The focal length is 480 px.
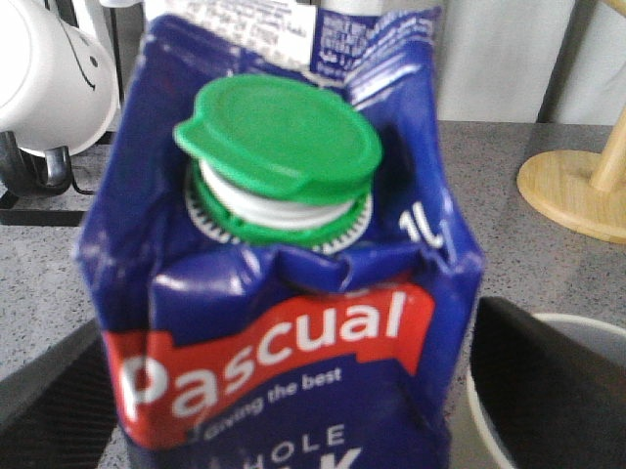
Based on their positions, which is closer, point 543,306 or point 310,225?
point 310,225

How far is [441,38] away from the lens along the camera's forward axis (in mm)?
503

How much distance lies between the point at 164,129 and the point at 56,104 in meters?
0.238

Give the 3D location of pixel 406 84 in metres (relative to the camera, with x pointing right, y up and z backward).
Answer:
(0.017, 0.024, -0.088)

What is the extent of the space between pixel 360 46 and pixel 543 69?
46.2 cm

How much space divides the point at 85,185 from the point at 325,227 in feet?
1.246

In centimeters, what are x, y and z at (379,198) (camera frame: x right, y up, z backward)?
(1.1, 0.2, -8.3)

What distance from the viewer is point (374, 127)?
90 millimetres

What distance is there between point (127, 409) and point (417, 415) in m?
0.049

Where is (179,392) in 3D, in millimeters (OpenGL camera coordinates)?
(-19, -25, -68)

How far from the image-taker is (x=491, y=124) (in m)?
0.532

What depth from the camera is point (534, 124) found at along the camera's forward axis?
53.1cm

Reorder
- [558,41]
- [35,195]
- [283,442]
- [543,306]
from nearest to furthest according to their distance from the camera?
[283,442], [35,195], [543,306], [558,41]

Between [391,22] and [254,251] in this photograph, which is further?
[391,22]

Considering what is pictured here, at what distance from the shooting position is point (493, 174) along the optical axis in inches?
17.57

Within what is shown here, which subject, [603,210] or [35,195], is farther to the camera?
[603,210]

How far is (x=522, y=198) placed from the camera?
41.3cm

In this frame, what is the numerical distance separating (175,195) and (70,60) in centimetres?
25.3

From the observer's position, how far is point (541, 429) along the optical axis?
79 mm

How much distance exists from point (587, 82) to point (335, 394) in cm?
54.5

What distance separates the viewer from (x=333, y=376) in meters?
0.078

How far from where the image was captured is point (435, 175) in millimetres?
77

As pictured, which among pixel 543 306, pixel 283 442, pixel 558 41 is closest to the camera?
pixel 283 442
